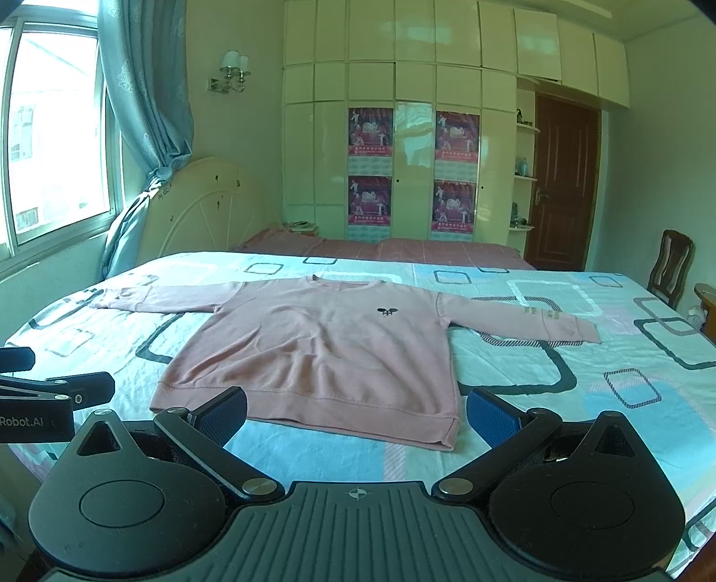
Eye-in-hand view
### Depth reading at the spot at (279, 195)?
~2.83 m

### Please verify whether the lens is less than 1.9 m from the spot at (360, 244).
No

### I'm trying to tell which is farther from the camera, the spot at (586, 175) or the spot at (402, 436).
The spot at (586, 175)

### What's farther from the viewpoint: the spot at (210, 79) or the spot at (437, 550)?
The spot at (210, 79)

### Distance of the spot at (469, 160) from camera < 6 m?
Yes

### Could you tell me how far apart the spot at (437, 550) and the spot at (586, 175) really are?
~3.98 m

